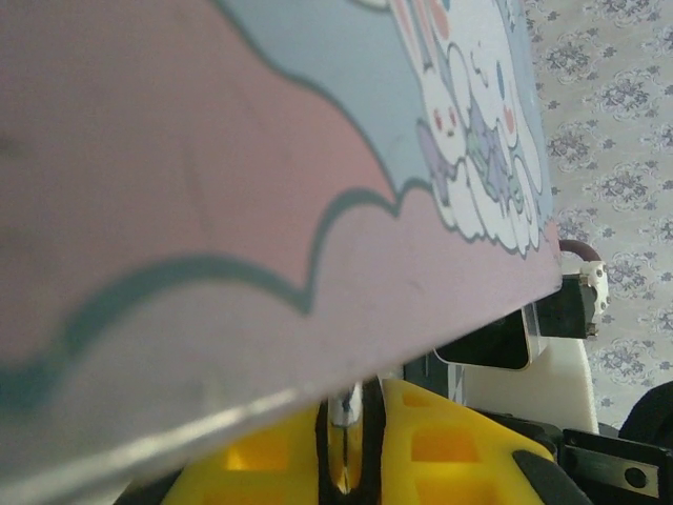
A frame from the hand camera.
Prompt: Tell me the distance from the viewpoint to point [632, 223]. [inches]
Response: Estimated at 20.8in.

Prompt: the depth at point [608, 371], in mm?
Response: Somewhere near 553mm.

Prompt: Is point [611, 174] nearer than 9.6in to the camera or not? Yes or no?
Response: no

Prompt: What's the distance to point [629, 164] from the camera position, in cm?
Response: I'd estimate 52.5cm.

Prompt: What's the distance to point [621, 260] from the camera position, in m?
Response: 0.537m or so.

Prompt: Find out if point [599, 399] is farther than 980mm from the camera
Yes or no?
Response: no

